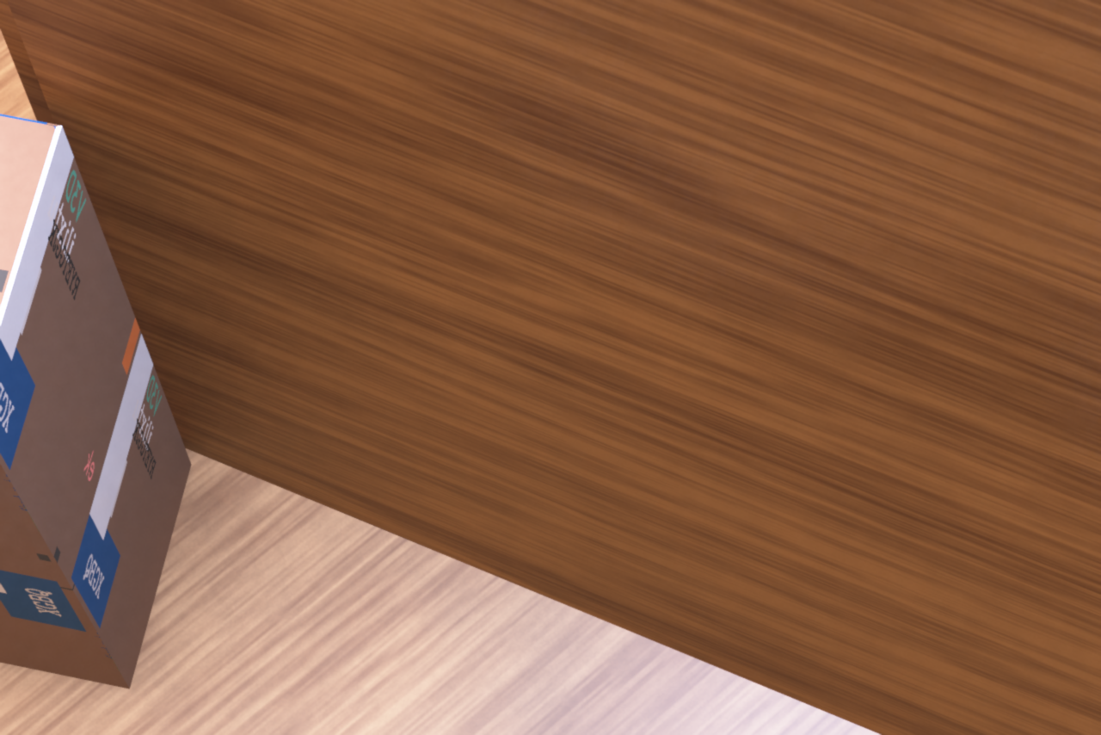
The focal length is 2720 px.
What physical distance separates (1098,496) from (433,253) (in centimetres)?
14.0

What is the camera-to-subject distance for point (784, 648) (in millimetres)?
690

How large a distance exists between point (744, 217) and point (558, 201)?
4.2 centimetres

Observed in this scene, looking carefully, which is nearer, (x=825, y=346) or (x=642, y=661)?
(x=825, y=346)

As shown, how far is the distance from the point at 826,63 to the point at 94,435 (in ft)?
0.902

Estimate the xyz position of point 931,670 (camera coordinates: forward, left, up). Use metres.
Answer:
(0.656, -0.092, -0.073)

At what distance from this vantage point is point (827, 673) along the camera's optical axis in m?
0.694

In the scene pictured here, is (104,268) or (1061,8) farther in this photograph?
(104,268)

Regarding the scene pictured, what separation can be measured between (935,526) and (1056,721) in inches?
4.15

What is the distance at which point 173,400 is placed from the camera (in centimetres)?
71.8

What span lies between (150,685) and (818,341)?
28.5cm

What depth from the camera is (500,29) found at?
1.473ft

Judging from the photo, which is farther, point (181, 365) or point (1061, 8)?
point (181, 365)

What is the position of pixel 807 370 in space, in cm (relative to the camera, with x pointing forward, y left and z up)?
(52.3, -4.9, -0.1)

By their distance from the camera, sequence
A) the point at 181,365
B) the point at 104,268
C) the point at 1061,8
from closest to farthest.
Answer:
the point at 1061,8, the point at 104,268, the point at 181,365

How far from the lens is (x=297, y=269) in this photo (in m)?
0.590

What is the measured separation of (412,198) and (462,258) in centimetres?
2.2

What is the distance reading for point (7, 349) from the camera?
0.552 meters

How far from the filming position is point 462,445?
65.1cm

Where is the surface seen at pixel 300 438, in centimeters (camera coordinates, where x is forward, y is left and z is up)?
(70.1, 6.4, -1.8)

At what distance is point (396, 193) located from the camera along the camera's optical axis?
52.9 centimetres

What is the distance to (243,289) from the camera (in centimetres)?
61.6

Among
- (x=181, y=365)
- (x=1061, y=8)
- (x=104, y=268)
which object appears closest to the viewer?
(x=1061, y=8)
